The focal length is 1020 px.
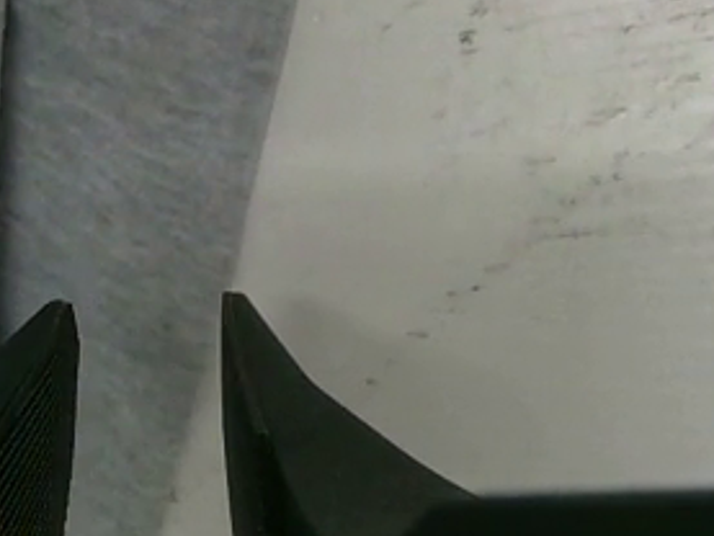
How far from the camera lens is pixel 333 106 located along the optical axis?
17.1cm

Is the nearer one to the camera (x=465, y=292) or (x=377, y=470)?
(x=377, y=470)

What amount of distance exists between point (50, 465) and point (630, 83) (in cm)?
10.1

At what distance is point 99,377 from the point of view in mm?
191

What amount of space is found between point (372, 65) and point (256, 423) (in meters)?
0.086

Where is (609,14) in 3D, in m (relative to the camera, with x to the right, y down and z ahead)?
(0.037, -0.038, 0.158)

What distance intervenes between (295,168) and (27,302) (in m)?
0.061

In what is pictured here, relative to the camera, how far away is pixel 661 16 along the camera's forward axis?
15.7 cm

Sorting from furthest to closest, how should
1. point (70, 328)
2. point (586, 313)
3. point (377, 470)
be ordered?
point (586, 313) > point (70, 328) > point (377, 470)

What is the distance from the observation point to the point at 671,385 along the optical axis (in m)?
0.166

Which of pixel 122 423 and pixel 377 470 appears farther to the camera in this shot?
pixel 122 423

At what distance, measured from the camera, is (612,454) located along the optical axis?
170mm

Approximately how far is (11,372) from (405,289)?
79 millimetres

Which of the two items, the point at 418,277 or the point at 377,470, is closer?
the point at 377,470

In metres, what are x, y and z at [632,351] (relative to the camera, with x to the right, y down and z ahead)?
(0.042, 0.013, 0.167)

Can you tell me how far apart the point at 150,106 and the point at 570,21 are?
7.2 cm

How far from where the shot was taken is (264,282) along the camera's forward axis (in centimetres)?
17.9

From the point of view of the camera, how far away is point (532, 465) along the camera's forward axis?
0.174 metres

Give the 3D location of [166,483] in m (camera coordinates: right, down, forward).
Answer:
(-0.036, 0.041, 0.192)

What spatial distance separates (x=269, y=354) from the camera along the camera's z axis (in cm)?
12.1

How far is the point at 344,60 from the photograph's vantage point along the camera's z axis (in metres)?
0.169

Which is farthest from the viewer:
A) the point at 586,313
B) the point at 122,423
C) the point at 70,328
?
the point at 122,423

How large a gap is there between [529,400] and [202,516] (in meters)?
0.064
